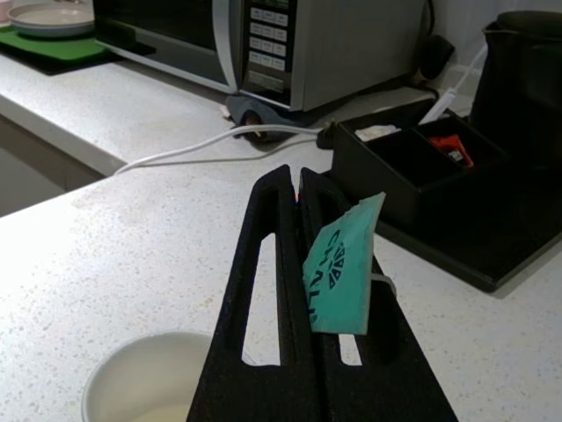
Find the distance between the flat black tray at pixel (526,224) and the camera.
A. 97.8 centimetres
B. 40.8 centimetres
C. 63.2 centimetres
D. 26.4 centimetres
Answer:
C.
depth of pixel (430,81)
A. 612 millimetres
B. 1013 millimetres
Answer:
B.
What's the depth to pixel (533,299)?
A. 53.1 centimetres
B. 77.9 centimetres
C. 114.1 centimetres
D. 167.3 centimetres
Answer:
A.
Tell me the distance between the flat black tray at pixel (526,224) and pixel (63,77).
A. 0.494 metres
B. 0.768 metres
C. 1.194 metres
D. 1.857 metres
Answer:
B.
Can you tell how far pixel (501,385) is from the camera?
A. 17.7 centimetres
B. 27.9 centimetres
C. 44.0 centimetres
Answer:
C.
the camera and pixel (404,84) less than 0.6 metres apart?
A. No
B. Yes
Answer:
A.
